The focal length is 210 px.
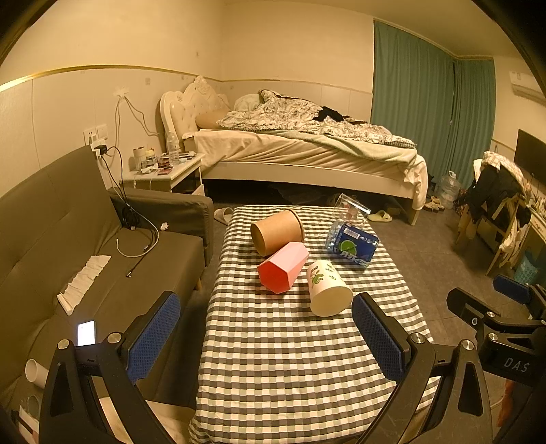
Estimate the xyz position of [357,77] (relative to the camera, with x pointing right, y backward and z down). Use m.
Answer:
(1.254, -2.061, -2.142)

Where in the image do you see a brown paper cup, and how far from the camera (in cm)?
(276, 232), 41.1 cm

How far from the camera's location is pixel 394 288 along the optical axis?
1.207 feet

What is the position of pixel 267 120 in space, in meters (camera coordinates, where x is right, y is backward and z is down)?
(0.019, -1.438, -0.868)

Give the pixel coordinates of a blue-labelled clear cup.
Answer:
(351, 244)

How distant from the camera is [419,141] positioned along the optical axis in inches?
93.78

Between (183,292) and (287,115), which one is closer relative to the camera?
(183,292)

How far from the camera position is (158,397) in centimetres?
47.6

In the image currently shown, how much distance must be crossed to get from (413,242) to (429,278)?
395 millimetres

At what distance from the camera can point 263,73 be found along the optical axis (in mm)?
2218

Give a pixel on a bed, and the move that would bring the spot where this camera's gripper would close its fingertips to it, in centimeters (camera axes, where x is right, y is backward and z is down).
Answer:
(306, 150), offset (29.3, -124.0, -61.8)

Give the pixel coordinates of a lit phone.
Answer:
(85, 333)

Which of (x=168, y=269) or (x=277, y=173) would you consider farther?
(x=277, y=173)

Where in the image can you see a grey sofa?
(68, 239)

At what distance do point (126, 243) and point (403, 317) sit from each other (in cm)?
98.6

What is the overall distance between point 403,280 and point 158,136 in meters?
1.683

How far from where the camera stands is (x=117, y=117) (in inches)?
33.51

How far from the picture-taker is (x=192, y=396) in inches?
21.35

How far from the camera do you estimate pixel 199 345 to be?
72.0cm

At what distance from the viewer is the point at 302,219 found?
57.3 cm

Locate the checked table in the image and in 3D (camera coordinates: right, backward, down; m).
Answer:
[289, 359], at (0.036, -0.264, 0.181)

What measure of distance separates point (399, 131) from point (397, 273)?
10.161 ft

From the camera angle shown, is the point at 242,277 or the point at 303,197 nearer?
the point at 242,277
